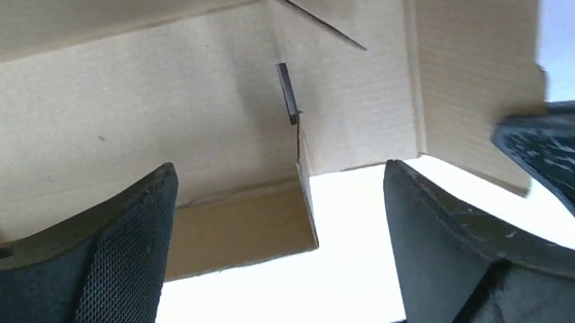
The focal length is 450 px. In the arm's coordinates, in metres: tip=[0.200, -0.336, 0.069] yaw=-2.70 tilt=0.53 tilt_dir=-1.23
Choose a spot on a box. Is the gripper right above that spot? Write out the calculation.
Box: pixel (30, 133)
Going straight down, the gripper lands at: (275, 112)
Offset right in the image ≈ -0.112 m
Offset up in the image ≈ -0.010 m
Image right, in the arm's axes = (cos(yaw), sin(yaw)) = (cos(-2.70), sin(-2.70)) = (-0.904, -0.427)
Image up, in the arm's axes = (-sin(yaw), cos(yaw)) = (0.427, -0.904)
Move = offset right × image right + offset up × image up = -0.112 × (-0.904, -0.427) + (-0.010) × (0.427, -0.904) = (0.097, 0.057) m
Target = tip + move = (0.200, -0.336) + (0.097, 0.057) = (0.297, -0.279) m
Distance to move = √(0.097² + 0.057²) = 0.113 m
Lined up (within 0.02 m)? 0.113 ≥ 0.02, so no
